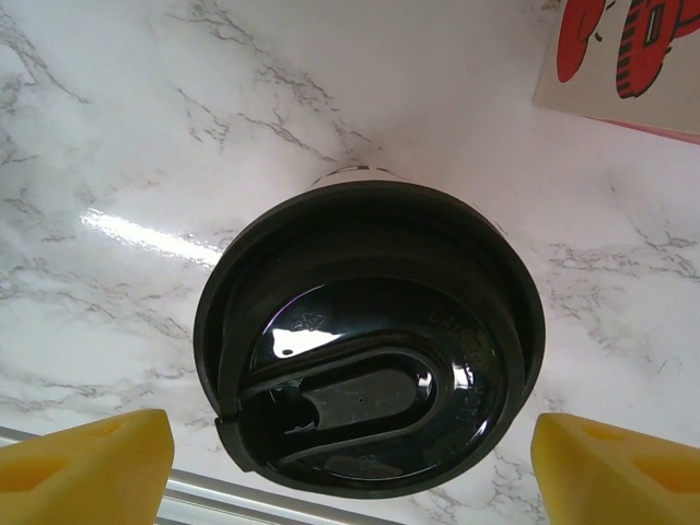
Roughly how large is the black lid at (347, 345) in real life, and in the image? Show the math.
Physical size ≈ 8.3 cm
Opposite edges: (206, 395), (532, 282)
Size in pixels = √((532 - 206)² + (395 - 282)²) = 345 px
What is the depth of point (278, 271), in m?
0.092
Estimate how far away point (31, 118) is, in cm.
19.1
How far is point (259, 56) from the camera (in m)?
0.181
